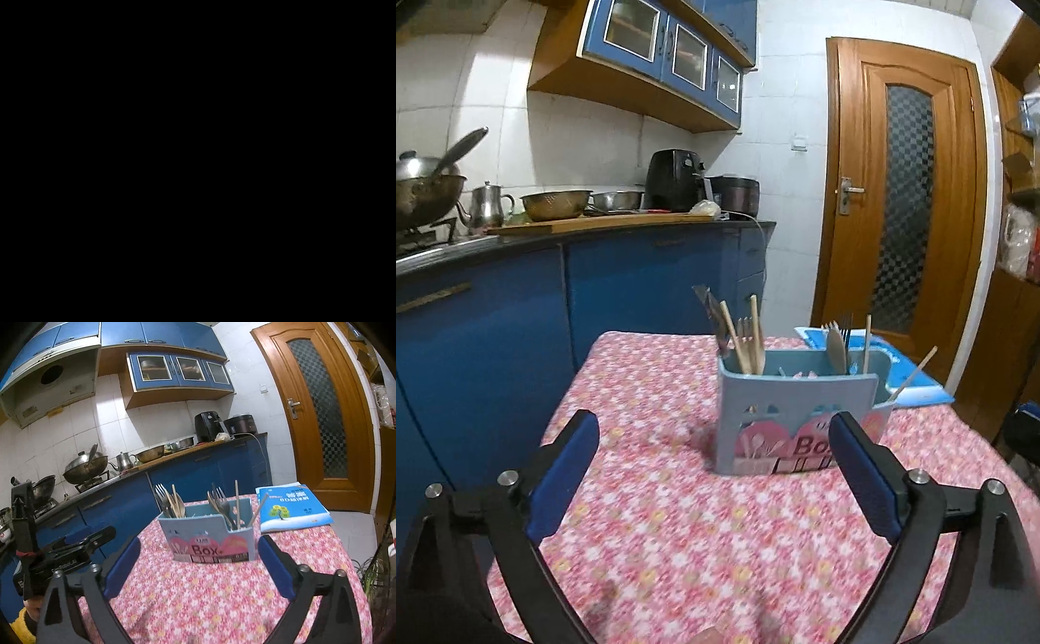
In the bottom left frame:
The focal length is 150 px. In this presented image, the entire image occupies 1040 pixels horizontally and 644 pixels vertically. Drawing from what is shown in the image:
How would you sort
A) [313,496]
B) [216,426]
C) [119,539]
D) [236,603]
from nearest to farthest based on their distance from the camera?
[236,603] < [313,496] < [119,539] < [216,426]

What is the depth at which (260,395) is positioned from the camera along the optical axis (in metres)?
1.191

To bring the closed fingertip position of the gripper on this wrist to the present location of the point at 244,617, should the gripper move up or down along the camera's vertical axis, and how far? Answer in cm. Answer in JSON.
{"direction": "down", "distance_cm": 14.0}

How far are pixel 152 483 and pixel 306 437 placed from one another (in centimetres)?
123.9

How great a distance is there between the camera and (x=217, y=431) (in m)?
1.195

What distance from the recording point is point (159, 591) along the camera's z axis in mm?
246

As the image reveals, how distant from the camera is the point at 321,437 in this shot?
2.907 feet

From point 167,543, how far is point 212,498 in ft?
0.664

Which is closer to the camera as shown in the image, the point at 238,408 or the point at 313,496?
the point at 313,496

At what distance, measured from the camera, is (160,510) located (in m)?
0.787

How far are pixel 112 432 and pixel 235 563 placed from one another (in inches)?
47.88

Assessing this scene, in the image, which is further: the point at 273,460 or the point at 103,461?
the point at 273,460

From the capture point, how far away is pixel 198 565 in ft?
0.968

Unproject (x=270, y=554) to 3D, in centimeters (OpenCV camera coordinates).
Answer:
(4.7, 4.0, 8.7)

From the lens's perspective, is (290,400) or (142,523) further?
(290,400)

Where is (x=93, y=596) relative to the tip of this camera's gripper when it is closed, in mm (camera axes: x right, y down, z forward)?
(-50, 11, -83)

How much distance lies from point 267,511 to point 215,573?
22.4 centimetres

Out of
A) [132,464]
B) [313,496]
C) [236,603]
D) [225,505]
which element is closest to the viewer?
[236,603]

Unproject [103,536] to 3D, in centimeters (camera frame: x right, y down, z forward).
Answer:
(-11.5, 5.2, 15.4)

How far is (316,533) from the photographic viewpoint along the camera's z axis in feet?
0.828

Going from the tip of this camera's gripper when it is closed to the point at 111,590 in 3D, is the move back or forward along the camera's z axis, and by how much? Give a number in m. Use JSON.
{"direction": "back", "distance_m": 0.068}

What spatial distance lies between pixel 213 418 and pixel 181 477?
677 millimetres

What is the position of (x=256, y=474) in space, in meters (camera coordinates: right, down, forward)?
(0.529, -0.183, 1.303)

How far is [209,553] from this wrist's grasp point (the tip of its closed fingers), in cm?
17.5

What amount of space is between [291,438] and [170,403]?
1.197 meters

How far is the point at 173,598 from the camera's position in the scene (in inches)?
8.78

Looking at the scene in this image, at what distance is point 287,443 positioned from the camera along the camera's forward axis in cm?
123.4
